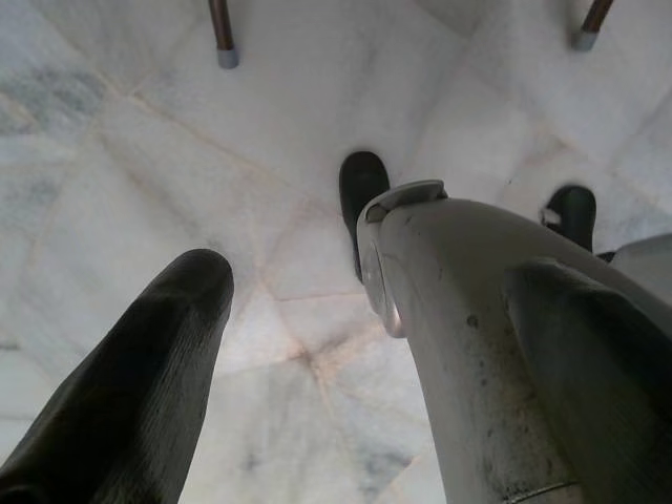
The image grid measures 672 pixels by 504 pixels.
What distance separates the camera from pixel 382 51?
0.545 metres

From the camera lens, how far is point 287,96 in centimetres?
55.3

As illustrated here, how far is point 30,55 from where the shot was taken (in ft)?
1.775

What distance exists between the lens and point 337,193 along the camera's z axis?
0.584 m

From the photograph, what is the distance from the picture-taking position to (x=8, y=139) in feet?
1.853

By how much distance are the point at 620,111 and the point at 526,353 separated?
0.616 m

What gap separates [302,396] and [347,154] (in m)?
0.362

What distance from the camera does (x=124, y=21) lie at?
530mm

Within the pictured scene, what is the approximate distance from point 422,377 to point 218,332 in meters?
0.079

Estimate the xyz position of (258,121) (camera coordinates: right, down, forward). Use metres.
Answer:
(-0.106, -0.169, 0.560)

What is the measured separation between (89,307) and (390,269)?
575mm

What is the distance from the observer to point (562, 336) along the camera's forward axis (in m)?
0.081

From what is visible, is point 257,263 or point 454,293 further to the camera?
point 257,263

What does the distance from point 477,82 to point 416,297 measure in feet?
1.599

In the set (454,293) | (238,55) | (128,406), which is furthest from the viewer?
(238,55)

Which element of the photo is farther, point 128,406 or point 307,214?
point 307,214

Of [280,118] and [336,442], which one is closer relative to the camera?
[280,118]

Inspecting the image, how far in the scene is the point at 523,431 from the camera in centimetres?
9.3

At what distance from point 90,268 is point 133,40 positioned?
1.027 ft

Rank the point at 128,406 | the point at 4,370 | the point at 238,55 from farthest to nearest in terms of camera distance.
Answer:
the point at 4,370 > the point at 238,55 > the point at 128,406

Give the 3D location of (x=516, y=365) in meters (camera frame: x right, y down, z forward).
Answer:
(0.042, 0.028, 0.102)

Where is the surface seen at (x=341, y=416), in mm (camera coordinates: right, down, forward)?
(3, 255, 654)

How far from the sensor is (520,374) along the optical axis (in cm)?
10.0
